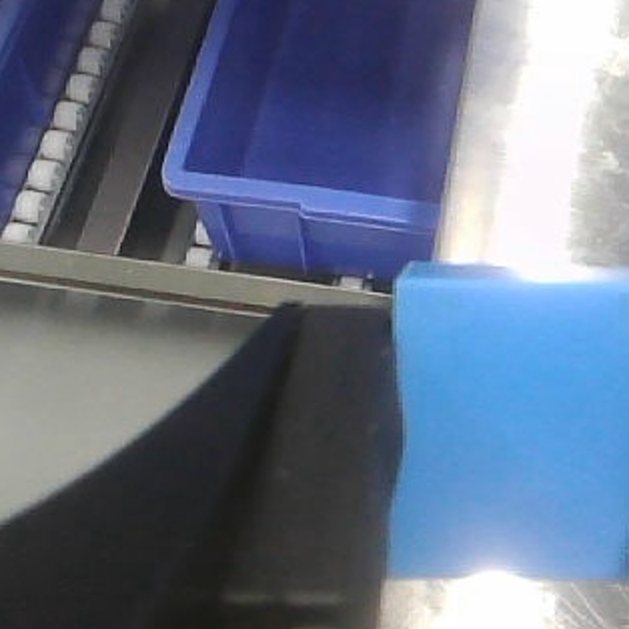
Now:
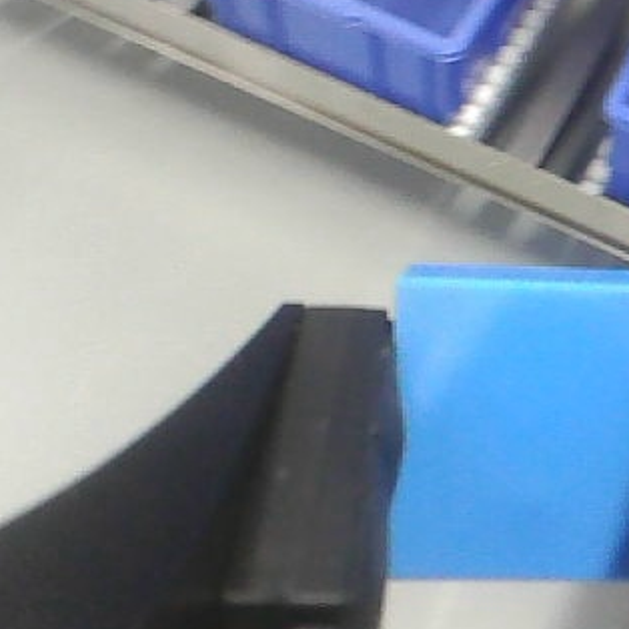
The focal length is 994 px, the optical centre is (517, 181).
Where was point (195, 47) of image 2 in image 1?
out of view
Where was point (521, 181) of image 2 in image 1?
[114, 272]
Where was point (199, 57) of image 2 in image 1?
out of view
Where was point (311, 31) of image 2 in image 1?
out of view
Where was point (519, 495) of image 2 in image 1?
moved
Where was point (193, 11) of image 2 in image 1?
out of view
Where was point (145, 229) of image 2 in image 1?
out of view
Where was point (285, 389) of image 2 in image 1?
on the gripper
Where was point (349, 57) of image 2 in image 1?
out of view
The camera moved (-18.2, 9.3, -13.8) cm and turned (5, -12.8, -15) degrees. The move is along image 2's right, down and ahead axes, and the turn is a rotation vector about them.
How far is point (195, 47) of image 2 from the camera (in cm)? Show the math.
Match in image 1: out of view, so can't triangulate
Depth ~ 121.4 cm
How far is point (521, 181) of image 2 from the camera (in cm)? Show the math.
Match in image 1: (114, 272)
Lens distortion: small
With the camera's turn undone = (114, 272) rotated by (-5, 12.8, 15) degrees = (331, 277)
Disparity in x = 331 - 521 = -190 px
Pixels from centre = 331 - 517 = -186 px
Depth = (focal length * move right - pixels from centre * move ahead) / disparity = (994 * (-18.2) - (-186) * (-13.8)) / (-190) = (-18090.8 - 2566.8) / (-190) = -20657.6 / (-190) = 108.7 cm
